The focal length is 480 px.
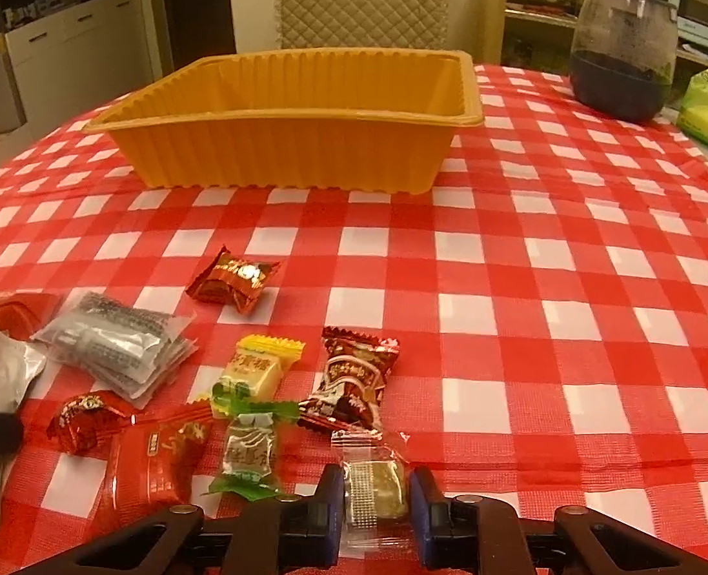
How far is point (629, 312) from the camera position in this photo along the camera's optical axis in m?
0.232

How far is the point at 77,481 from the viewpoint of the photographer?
0.166m

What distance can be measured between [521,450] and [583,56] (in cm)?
49.4

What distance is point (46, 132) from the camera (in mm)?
2011

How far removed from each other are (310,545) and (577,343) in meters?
0.180

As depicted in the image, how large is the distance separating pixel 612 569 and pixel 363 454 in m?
0.089

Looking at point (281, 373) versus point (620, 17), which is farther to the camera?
point (620, 17)

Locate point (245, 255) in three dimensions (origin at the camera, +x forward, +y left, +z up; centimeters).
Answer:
(27.8, 6.3, 1.9)

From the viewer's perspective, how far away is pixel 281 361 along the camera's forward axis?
8.07 inches

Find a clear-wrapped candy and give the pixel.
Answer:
[375, 484]

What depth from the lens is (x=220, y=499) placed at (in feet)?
0.527

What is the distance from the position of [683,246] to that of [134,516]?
35.1 centimetres

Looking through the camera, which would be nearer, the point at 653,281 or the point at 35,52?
the point at 653,281

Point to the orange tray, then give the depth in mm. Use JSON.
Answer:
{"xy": [288, 129], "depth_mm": 287}

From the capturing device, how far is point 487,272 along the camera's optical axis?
10.15 inches

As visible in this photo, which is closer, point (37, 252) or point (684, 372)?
point (684, 372)

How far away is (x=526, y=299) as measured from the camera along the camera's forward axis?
24.1 centimetres

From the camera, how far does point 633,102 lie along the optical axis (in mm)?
455

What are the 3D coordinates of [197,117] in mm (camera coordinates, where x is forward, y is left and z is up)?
(280, 98, 109)
